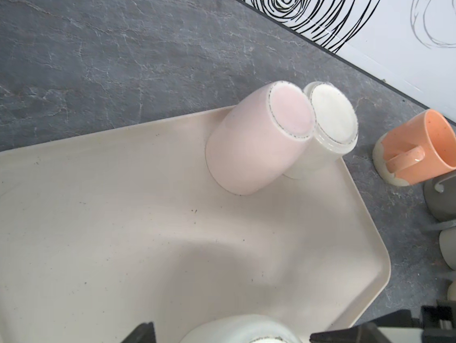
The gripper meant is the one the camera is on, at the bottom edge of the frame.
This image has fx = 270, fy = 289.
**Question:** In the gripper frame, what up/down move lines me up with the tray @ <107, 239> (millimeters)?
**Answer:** 52 mm down

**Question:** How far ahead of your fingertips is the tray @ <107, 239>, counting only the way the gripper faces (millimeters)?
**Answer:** About 118 mm

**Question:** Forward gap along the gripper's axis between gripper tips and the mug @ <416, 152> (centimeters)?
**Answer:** About 27.1 cm

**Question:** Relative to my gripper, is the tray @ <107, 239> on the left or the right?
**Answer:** Left

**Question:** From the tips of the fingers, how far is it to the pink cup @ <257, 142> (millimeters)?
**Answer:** About 156 mm

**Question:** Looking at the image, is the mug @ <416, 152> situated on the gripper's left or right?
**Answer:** Right

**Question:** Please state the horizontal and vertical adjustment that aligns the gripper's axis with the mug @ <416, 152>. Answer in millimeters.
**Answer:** 215 mm right / 41 mm down

